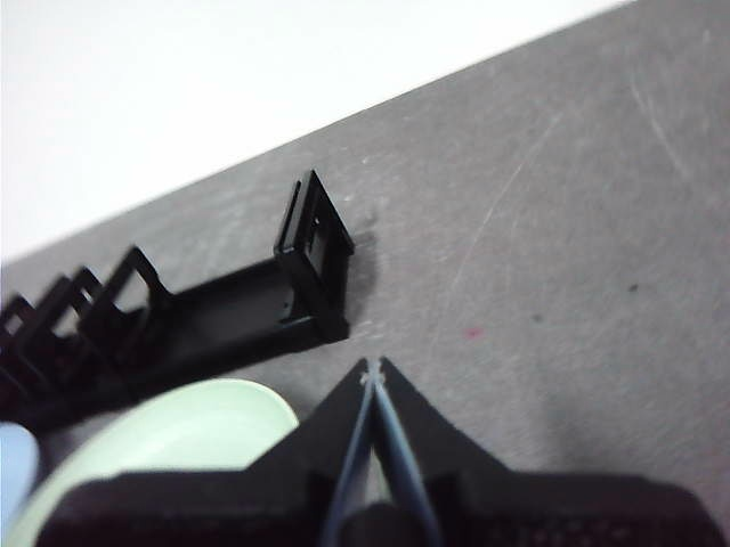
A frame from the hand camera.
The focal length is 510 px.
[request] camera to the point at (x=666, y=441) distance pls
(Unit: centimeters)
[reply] 21.2 centimeters
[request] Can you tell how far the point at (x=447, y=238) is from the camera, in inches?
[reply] 15.7 inches
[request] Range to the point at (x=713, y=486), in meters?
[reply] 0.192 meters
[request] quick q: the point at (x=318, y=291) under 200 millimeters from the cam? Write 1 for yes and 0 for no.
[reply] 0
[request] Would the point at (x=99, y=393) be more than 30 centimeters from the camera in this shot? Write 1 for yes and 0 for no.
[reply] 1
